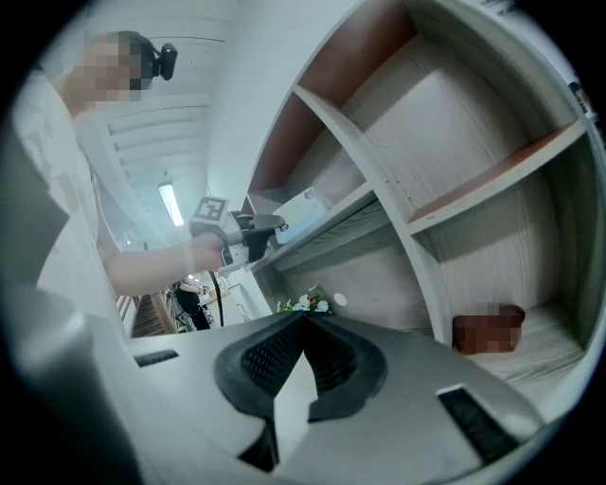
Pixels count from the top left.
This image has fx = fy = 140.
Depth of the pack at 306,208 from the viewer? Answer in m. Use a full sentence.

Looking through the camera, the pack at 306,208 is about 0.315 meters away.

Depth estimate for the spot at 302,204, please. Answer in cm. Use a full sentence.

The spot at 302,204 has a depth from the camera of 32.2 centimeters.

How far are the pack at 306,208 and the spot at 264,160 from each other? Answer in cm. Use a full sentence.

The pack at 306,208 and the spot at 264,160 sit about 16.0 centimeters from each other.

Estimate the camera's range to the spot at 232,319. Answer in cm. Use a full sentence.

From the lens, the spot at 232,319 is about 132.5 centimeters away.

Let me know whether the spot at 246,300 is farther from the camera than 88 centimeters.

yes

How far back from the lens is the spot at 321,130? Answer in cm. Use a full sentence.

From the lens, the spot at 321,130 is about 29.7 centimeters away.

